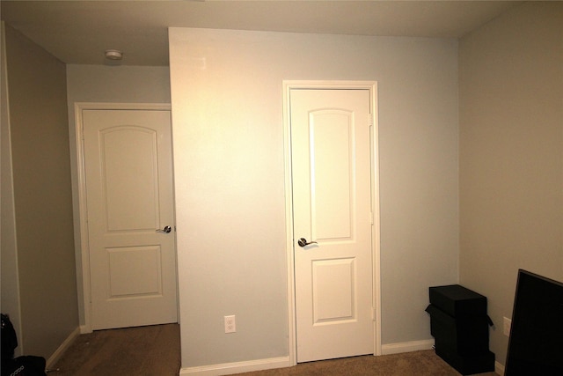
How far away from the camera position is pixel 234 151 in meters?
2.31

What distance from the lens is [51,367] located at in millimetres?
2461

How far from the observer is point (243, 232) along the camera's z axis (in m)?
2.34

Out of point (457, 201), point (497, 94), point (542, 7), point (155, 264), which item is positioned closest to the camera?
point (542, 7)

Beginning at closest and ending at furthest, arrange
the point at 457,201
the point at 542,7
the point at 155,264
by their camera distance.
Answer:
the point at 542,7 < the point at 457,201 < the point at 155,264

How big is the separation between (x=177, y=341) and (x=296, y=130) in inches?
84.0

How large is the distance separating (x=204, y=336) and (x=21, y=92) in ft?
7.19

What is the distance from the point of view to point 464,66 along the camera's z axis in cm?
248

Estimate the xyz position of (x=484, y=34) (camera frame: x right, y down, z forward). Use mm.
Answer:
(1480, -1118, 2287)

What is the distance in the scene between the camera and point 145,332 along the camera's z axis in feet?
9.78

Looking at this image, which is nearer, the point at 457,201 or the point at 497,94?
the point at 497,94

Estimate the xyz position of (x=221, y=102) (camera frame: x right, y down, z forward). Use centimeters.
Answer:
(-44, -62, 228)

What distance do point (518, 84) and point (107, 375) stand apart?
354 cm

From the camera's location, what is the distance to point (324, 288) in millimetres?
2445

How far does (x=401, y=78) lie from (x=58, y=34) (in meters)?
2.60

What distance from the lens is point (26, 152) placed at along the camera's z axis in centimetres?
225

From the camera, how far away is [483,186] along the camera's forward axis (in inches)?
91.8

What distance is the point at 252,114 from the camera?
2318mm

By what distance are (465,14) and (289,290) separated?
2.31 metres

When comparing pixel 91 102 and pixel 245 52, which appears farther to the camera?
pixel 91 102

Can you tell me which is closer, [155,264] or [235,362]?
[235,362]

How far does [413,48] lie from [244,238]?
1.98 meters

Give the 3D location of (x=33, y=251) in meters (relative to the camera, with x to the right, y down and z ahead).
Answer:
(-1.80, 0.46, 2.28)
